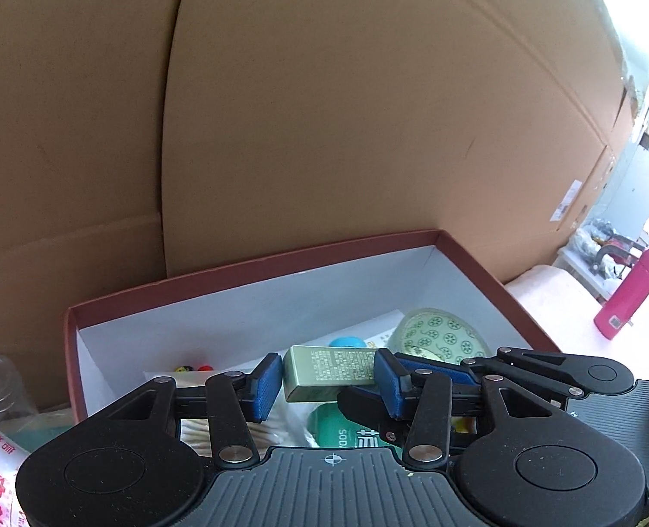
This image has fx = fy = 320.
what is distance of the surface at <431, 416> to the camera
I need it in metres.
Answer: 0.071 m.
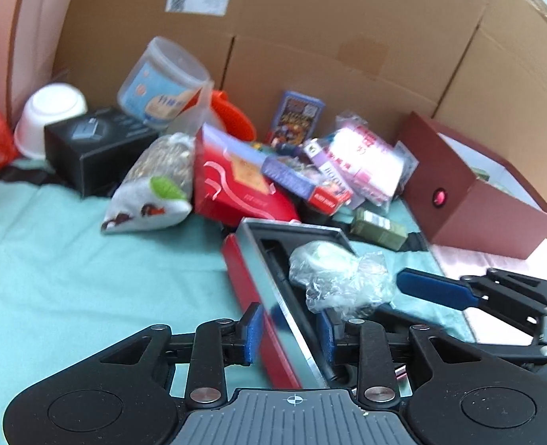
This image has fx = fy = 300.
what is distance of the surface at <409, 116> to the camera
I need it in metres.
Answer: 0.400 m.
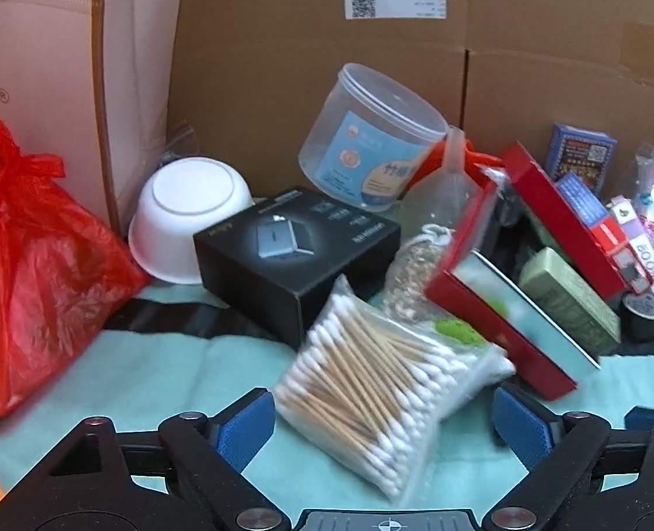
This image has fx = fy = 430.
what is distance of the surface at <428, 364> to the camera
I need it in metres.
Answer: 0.186 m.
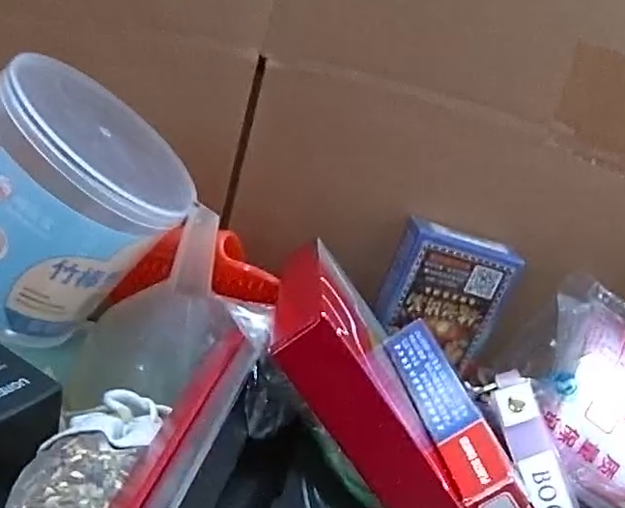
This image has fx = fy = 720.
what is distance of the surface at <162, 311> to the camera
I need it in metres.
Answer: 0.274 m.
